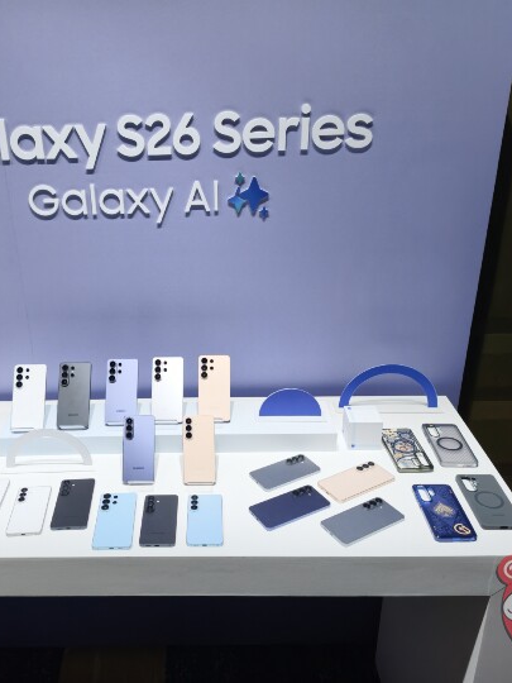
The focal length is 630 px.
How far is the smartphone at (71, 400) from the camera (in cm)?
157.0
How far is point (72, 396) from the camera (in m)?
1.566
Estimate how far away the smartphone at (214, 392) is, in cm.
157.9
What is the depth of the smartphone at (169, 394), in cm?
158.1
